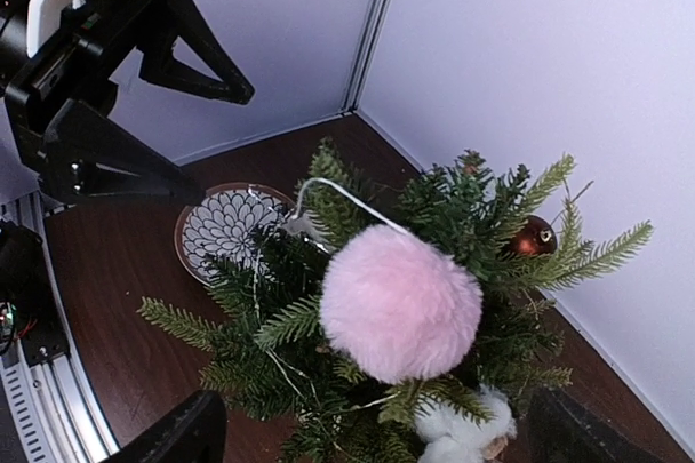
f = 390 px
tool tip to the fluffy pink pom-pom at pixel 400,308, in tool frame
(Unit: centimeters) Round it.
1 cm to the right; 1 cm up; 3 cm forward.
